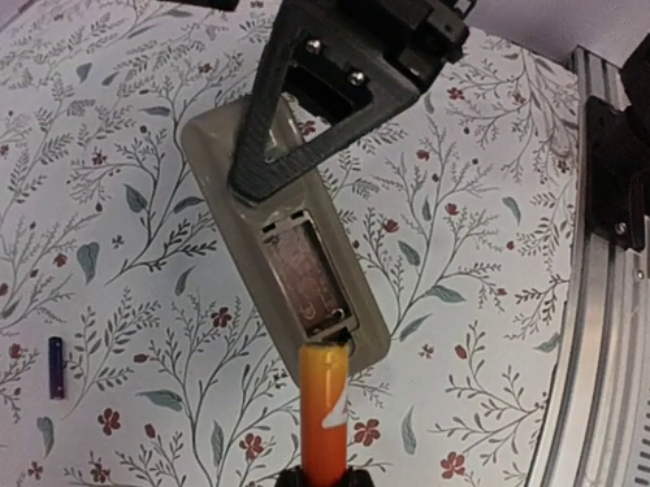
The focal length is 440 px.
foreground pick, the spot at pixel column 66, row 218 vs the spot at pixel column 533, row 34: spot at pixel column 66, row 218
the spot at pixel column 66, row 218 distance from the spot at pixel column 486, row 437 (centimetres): 35
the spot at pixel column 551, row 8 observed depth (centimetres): 48
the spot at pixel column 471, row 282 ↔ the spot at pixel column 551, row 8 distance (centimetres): 42
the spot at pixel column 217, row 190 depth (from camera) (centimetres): 17
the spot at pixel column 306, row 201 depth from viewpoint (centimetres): 18
